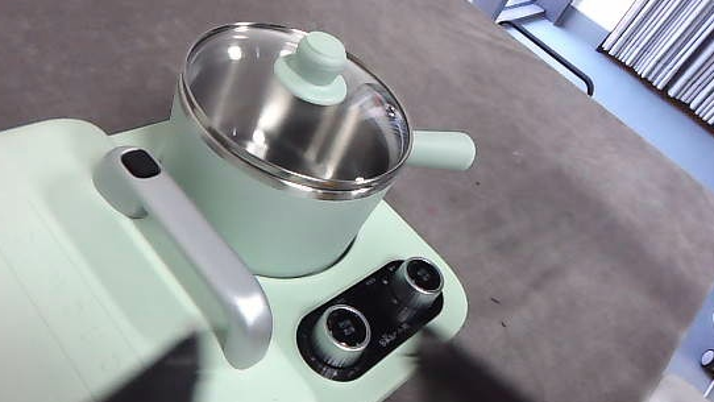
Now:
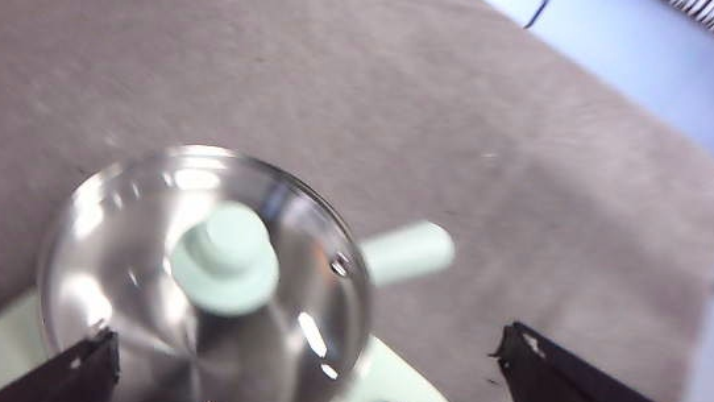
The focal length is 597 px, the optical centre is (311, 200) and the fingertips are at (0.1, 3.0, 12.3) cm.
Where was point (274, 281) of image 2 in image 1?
[344, 98]
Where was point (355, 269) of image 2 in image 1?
[400, 127]
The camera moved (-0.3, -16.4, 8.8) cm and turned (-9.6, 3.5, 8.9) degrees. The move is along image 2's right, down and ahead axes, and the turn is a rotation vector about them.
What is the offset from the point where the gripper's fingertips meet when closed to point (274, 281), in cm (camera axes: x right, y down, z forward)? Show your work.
In image 1: (344, 98)
Lens distortion: small
With the camera's turn undone = (344, 98) rotated by (9.6, -3.5, -8.9) degrees = (283, -10)
Shift in y = -10 - 281 = -291 px
Pixels from centre = -10 - 200 = -210 px
Depth = (focal length · move down - pixels from centre · move ahead) / shift = (597 · (-16.4) - (-210) · 8.8) / (-291) = (-9790.8 - (-1848)) / (-291) = -7942.8 / (-291) = 27.3 cm
Right of the camera = (x - centre x) · depth / focal length = (274 - 311) · 27.3 / 597 = -1.7 cm
Down from the camera = (y - centre y) · depth / focal length = (281 - 200) · 27.3 / 597 = 3.7 cm
Offset = (right, down, depth) - fingertips = (-1.7, 3.7, 27.3) - (0.1, 3.0, 12.3) = (-1.8, 0.7, 15.0) cm
Between the fingers? no
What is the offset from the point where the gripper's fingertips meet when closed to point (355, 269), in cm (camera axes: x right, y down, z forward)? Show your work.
In image 1: (400, 127)
Lens distortion: small
With the camera's turn undone = (400, 127) rotated by (9.6, -3.5, -8.9) degrees = (345, 13)
Shift in y = 13 - 269 = -256 px
Pixels from centre = 13 - 200 = -187 px
Depth = (focal length · move down - pixels from centre · move ahead) / shift = (597 · (-16.4) - (-187) · 8.8) / (-256) = (-9790.8 - (-1645.6)) / (-256) = -8145.2 / (-256) = 31.8 cm
Right of the camera = (x - centre x) · depth / focal length = (355 - 311) · 31.8 / 597 = 2.3 cm
Down from the camera = (y - centre y) · depth / focal length = (269 - 200) · 31.8 / 597 = 3.7 cm
Offset = (right, down, depth) - fingertips = (2.3, 3.7, 31.8) - (0.1, 3.0, 12.3) = (2.2, 0.7, 19.5) cm
Between the fingers? no
